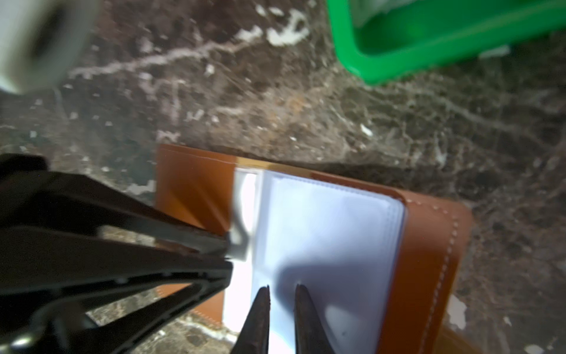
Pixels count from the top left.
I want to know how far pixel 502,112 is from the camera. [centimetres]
Pixel 502,112 sits 7.5 cm from the camera.
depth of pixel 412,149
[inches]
From the viewpoint of this photo, pixel 412,149 is 3.4 in away.
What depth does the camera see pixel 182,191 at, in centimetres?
Relative to the camera, pixel 182,191 sits at a depth of 12.9 cm.
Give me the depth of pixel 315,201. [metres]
Looking through the camera, pixel 315,201 is about 0.096 m away.
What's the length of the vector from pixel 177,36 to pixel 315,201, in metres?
The real-world distance between pixel 177,36 and pixel 315,201 is approximately 0.127 m.
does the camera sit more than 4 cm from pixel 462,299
Yes.
